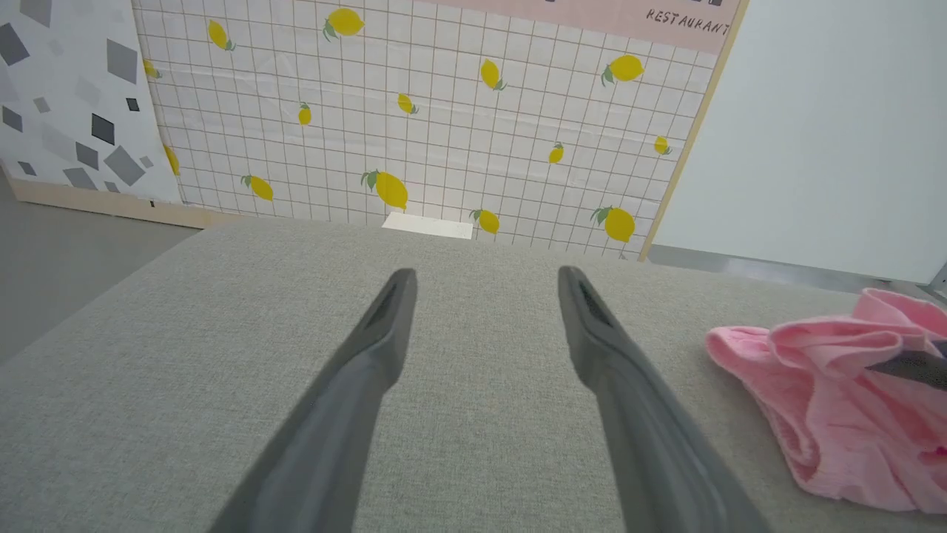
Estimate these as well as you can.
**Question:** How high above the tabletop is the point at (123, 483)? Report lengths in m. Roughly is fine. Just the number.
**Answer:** 0.00

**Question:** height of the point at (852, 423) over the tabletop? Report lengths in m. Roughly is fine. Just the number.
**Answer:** 0.04

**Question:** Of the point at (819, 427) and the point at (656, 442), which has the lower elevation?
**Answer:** point at (819, 427)

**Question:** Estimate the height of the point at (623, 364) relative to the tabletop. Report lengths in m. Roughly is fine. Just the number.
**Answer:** 0.15

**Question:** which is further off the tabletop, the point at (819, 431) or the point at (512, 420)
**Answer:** point at (819, 431)

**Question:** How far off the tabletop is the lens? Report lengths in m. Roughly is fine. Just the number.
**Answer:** 0.20

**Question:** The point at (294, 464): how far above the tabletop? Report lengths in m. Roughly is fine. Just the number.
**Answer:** 0.14

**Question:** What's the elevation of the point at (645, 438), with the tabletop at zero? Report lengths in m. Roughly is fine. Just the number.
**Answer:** 0.14

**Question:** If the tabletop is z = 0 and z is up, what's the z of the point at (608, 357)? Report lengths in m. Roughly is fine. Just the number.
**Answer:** 0.14

